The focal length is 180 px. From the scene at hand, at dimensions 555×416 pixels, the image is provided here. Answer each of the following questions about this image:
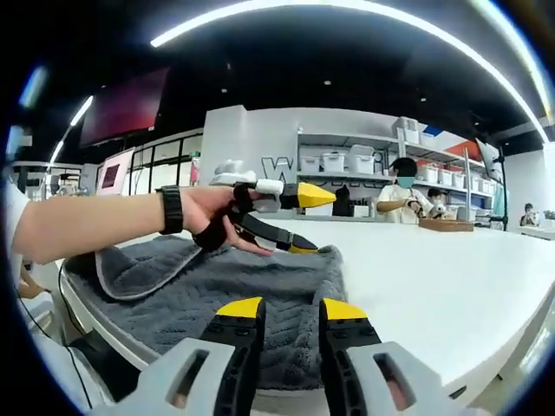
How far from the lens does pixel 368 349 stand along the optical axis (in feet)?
0.168

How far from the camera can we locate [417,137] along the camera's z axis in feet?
6.745

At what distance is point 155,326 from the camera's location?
10.9 cm

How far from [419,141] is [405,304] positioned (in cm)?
296.4

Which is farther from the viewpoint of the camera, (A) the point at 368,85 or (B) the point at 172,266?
(A) the point at 368,85

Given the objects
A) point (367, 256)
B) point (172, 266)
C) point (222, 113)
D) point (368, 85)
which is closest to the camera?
point (172, 266)

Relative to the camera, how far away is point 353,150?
2.179 metres

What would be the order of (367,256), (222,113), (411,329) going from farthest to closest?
1. (222,113)
2. (367,256)
3. (411,329)

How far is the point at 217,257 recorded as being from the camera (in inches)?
12.86

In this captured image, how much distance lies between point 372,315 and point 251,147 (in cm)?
311.5

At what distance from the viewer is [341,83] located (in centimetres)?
210.1

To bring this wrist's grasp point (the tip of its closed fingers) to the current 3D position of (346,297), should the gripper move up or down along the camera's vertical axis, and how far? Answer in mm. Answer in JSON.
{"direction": "down", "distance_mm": 43}

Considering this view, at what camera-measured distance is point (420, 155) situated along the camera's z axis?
230.9 centimetres

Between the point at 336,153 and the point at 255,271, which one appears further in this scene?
the point at 336,153

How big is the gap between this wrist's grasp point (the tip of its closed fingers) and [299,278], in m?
0.128

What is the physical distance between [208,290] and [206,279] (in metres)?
0.036

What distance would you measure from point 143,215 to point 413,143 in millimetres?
2946

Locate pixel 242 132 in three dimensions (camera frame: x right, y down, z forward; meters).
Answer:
(-0.738, -1.401, 2.746)

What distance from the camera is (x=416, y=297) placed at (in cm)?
17.3

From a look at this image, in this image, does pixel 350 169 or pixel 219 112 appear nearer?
pixel 350 169

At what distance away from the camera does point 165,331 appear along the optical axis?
107 mm

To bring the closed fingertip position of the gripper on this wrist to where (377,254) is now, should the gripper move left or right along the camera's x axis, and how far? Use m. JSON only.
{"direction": "right", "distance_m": 0.200}

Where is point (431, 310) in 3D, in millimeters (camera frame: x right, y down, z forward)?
(162, 105, 137)

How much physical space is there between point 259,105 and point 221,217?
3242 millimetres

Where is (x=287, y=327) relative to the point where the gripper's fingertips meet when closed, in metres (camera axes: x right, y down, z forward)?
(-0.011, 0.042, 0.013)

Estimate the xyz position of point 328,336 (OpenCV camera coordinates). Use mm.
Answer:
(18, 52, 66)

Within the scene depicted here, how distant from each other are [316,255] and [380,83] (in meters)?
2.883
